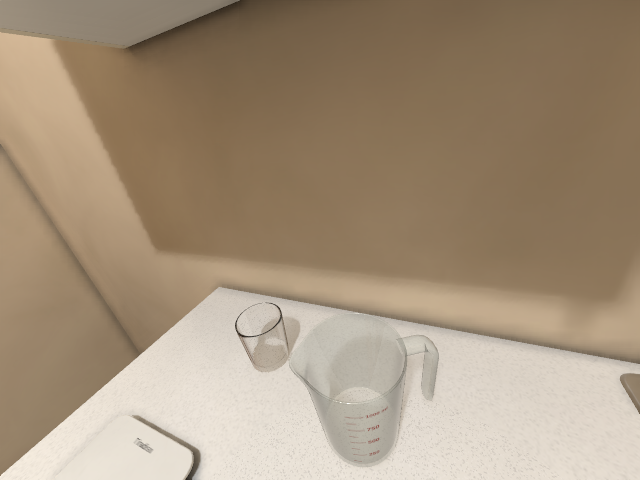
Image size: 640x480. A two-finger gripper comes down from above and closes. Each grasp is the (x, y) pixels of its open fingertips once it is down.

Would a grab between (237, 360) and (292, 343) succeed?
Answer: No

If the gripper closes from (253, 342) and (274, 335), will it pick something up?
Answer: No

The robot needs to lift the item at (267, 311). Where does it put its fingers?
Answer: [[236, 342], [286, 321]]

